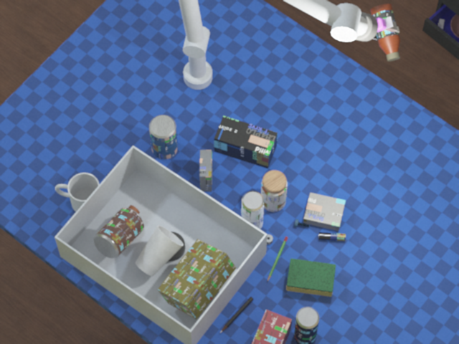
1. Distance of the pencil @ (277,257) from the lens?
Depth: 323 cm.
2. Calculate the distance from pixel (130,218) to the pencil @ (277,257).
37 cm
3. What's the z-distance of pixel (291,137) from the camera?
That's 338 cm.
